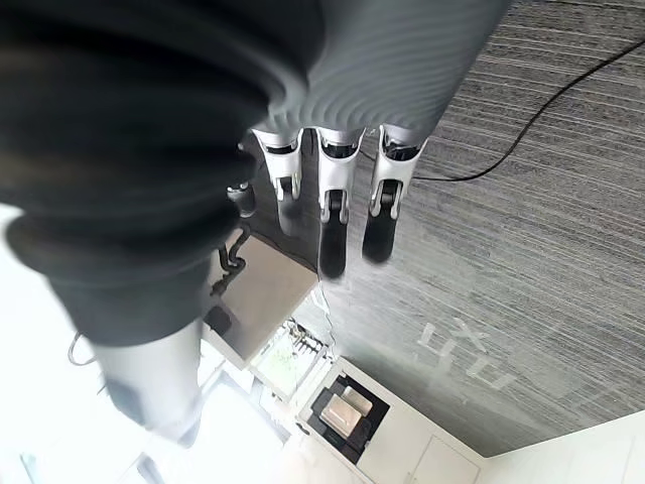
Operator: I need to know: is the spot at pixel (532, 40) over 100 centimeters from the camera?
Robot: no
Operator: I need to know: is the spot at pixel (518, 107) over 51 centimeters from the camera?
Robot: yes
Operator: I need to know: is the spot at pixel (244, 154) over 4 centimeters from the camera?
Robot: yes
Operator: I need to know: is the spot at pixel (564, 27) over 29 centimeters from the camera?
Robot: yes
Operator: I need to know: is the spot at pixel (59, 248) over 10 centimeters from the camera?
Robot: no
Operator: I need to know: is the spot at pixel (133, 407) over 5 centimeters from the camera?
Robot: yes
